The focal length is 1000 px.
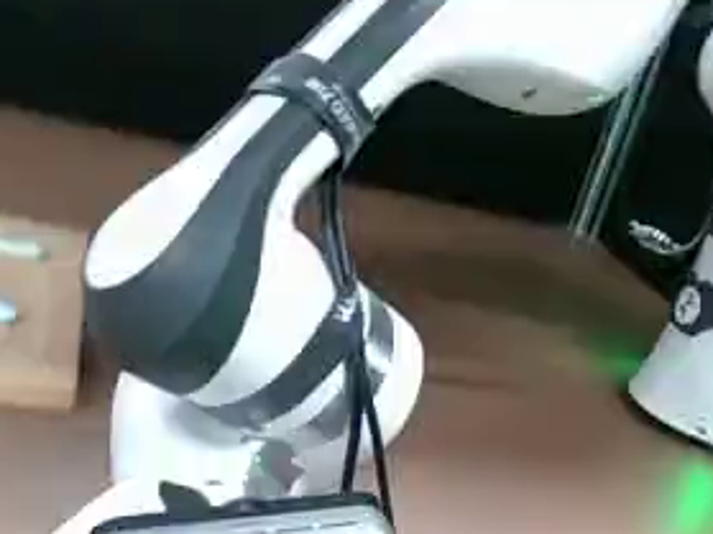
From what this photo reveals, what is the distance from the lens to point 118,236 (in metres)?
0.446

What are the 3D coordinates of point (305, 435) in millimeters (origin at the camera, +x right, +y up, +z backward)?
(-25, -84, -490)

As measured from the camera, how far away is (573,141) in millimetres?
1511

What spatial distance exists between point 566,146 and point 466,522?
0.936m

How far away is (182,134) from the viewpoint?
1401mm

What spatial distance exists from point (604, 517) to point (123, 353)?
0.449 meters

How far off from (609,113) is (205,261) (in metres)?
1.198

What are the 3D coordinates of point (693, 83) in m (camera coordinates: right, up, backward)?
(0.478, 0.259, -1.393)

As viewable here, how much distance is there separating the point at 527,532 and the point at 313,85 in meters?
0.390

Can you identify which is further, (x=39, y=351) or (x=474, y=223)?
(x=474, y=223)

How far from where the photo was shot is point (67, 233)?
975 millimetres

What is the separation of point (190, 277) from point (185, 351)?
0.107 ft

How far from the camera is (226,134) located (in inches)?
17.80

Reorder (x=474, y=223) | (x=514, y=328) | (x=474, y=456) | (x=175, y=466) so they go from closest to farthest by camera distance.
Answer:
1. (x=175, y=466)
2. (x=474, y=456)
3. (x=514, y=328)
4. (x=474, y=223)

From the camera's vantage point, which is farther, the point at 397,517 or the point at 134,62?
the point at 134,62

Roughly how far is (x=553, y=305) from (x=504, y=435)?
398mm

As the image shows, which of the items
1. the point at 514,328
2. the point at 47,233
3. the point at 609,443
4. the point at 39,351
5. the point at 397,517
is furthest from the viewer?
the point at 514,328

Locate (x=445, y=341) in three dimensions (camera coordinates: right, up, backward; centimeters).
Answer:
(9.1, -7.6, -99.9)

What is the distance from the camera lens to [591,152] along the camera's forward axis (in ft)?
4.997

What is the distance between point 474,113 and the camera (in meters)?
1.470

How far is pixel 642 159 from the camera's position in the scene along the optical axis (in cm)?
148.1

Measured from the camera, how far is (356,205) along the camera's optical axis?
54.88 inches

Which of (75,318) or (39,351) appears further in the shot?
(75,318)
